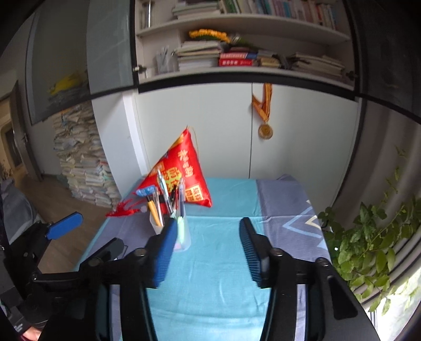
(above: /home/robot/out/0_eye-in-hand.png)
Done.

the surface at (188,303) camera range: 8.7 in
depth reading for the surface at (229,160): 28.8 in
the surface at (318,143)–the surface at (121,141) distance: 36.4 in
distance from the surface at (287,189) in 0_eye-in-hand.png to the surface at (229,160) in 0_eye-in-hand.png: 12.9 in
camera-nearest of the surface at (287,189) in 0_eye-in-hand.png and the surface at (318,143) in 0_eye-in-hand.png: The surface at (287,189) in 0_eye-in-hand.png
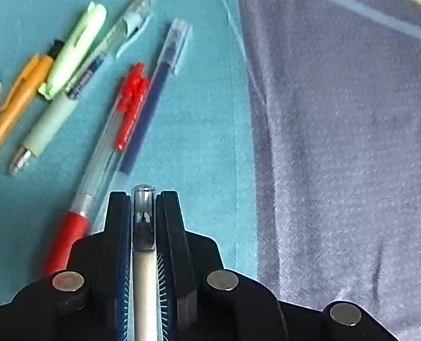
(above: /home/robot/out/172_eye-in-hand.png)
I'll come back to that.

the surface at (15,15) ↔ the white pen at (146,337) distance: 8.5 in
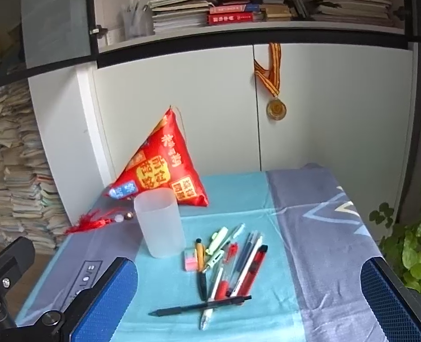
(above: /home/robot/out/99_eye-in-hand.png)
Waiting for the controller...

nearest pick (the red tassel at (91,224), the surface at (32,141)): The red tassel at (91,224)
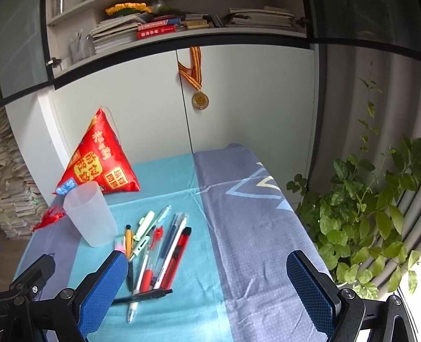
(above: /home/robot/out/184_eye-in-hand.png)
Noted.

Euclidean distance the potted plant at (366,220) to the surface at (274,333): 17.6 in
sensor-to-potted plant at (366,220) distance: 16.2 in
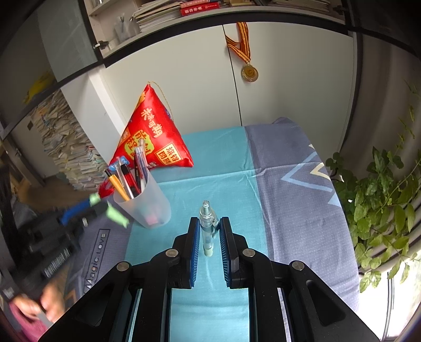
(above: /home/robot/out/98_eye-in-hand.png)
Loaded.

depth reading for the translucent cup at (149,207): 9.5 in
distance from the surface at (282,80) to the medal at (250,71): 5.1 in
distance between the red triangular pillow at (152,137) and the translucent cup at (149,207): 6.0 in
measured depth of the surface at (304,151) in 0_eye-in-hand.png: 25.0 in
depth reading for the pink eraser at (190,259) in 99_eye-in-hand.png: 16.5 in
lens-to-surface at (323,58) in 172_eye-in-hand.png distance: 8.8 in
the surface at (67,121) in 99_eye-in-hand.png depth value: 33.2 in
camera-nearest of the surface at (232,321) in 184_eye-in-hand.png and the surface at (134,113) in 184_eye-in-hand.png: The surface at (232,321) in 184_eye-in-hand.png
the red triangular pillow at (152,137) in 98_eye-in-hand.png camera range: 12.3 in
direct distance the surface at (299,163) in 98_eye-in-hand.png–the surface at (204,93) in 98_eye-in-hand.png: 17.3 in
